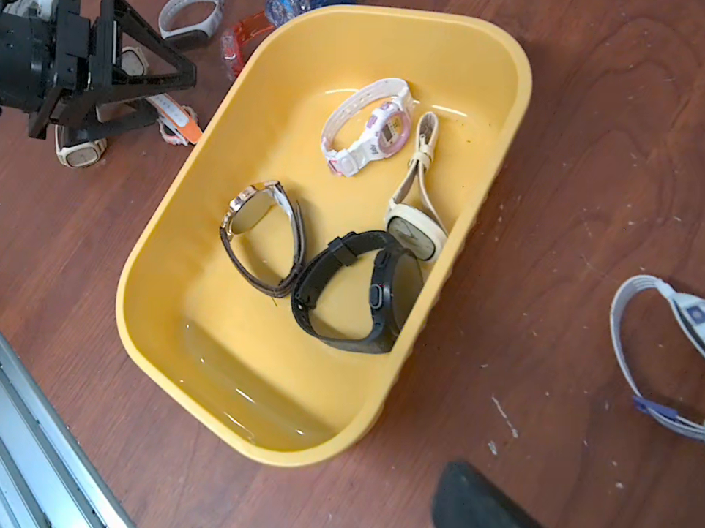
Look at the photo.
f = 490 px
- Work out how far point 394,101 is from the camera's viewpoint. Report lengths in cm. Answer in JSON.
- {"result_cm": 32.1}
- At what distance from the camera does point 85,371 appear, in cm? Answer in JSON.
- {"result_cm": 33.0}
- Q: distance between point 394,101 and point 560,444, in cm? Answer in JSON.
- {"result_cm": 18.8}
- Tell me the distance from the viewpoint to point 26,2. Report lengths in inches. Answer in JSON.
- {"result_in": 11.2}
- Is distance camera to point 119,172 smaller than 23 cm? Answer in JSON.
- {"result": false}
